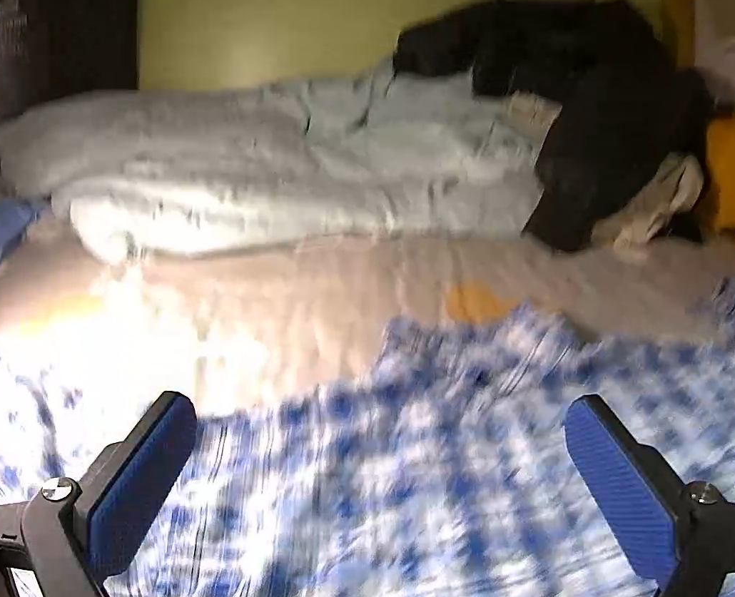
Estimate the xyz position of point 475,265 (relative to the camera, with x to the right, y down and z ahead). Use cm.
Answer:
(15.4, -4.6, 60.8)

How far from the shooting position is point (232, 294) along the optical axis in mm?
561

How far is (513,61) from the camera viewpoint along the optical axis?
75.8 centimetres

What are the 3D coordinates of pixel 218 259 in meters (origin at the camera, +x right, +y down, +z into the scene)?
(-0.231, -0.058, 0.646)

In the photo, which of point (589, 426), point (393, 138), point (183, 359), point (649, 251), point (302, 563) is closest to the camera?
point (589, 426)

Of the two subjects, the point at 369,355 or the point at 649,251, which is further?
the point at 649,251

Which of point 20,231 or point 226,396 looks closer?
point 226,396

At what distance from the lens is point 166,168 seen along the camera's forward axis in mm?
703

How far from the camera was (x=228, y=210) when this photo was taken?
66.9 centimetres

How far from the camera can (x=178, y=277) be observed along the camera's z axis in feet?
1.964

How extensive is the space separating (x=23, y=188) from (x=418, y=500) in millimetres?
958

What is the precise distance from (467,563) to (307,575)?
10.2 centimetres

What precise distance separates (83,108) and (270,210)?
0.519 metres

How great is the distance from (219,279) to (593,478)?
0.573m

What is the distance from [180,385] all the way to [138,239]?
0.354 meters

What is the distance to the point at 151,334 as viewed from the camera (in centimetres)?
47.8

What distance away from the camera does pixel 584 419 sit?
0.326ft

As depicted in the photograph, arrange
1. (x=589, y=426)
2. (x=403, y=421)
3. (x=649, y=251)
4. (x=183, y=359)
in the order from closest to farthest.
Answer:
(x=589, y=426), (x=403, y=421), (x=183, y=359), (x=649, y=251)

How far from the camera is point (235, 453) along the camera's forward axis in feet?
1.082

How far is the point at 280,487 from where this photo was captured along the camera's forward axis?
30.2 centimetres

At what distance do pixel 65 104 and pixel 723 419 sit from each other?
1.195 metres

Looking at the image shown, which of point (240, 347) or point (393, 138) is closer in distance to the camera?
point (240, 347)

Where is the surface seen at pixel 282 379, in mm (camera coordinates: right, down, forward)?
(-83, 80, 417)
